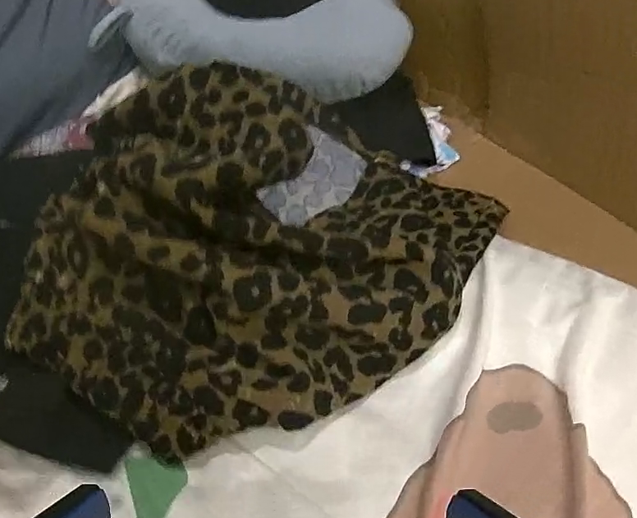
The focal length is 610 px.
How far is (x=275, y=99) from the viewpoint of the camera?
365 mm

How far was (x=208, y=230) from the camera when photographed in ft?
1.012

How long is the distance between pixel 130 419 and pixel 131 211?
115 millimetres

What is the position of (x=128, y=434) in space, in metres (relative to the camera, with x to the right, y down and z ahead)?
(-0.110, 0.100, 0.331)

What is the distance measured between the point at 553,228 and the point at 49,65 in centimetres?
47.8

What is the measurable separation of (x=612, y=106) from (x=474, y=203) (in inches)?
5.44

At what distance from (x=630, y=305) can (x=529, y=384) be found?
0.100 metres

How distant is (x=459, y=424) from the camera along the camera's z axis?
0.315m

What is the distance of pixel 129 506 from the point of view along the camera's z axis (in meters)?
0.308

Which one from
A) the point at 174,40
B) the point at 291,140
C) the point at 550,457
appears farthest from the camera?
the point at 174,40

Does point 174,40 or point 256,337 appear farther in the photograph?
point 174,40

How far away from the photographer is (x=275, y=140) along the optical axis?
1.139ft

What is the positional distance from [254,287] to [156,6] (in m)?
0.337

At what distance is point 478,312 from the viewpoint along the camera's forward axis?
374 millimetres

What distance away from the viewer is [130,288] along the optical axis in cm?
32.9

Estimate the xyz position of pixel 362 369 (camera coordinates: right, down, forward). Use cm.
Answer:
(2.4, 6.0, 32.6)

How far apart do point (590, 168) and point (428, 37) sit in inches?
8.13

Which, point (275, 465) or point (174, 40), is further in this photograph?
point (174, 40)

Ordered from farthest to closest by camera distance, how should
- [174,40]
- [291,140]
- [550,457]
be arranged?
[174,40], [291,140], [550,457]

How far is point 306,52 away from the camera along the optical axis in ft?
1.622

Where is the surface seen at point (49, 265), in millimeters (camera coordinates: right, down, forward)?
(-161, 0, 344)

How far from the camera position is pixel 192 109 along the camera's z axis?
1.200 ft
